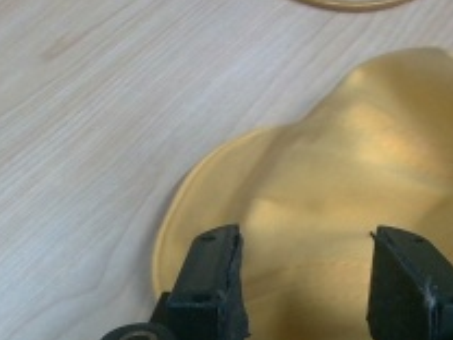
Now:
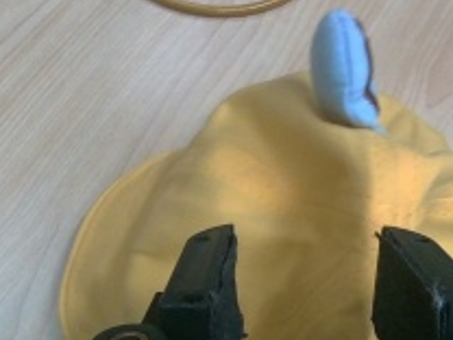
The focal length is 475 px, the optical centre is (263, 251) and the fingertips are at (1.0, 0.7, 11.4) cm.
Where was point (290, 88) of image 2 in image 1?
[441, 49]
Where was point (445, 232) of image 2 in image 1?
out of view
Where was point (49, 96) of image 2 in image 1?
[162, 61]
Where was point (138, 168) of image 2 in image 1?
[242, 136]
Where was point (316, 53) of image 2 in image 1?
out of view
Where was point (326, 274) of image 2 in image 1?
out of view
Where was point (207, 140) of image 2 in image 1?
[342, 98]
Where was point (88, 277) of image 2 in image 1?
[190, 228]
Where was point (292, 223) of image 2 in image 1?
[432, 181]
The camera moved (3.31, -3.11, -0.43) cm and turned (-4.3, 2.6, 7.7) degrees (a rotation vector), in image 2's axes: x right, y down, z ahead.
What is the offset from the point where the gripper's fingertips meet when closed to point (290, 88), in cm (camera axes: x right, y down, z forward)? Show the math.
In image 1: (441, 49)
Lens distortion: small
With the camera's turn undone = (441, 49) rotated by (4.3, -2.6, -7.7) degrees = (391, -13)
Shift in x = 391 - 290 = 101 px
Pixels from centre = 391 - 263 = 128 px
Depth = (focal length · move right - pixels from centre · move ahead) / shift = (475 · 3.31 - 128 · (-0.43)) / 101 = (1572.25 - (-55.04)) / 101 = 1627.29 / 101 = 16.1 cm
Right of the camera = (x - centre x) · depth / focal length = (290 - 263) · 16.1 / 475 = 0.9 cm
Down from the camera = (y - centre y) · depth / focal length = (88 - 251) · 16.1 / 475 = -5.5 cm
From the fingertips = (right, down, depth) - fingertips = (0.9, -5.5, 16.1) - (1.0, 0.7, 11.4) = (-0.1, -6.2, 4.7) cm
Would closing now pinch that exact spot? no
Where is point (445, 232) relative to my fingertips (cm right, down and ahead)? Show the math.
In image 1: out of view, so can't triangulate
Depth ≈ 13.9 cm
Right of the camera = (x - centre x) · depth / focal length = (445 - 263) · 13.9 / 475 = 5.3 cm
Down from the camera = (y - centre y) · depth / focal length = (232 - 251) · 13.9 / 475 = -0.6 cm
From the fingertips = (right, down, depth) - fingertips = (5.3, -0.6, 13.9) - (1.0, 0.7, 11.4) = (4.3, -1.3, 2.5) cm
Would closing now pinch that exact spot? no
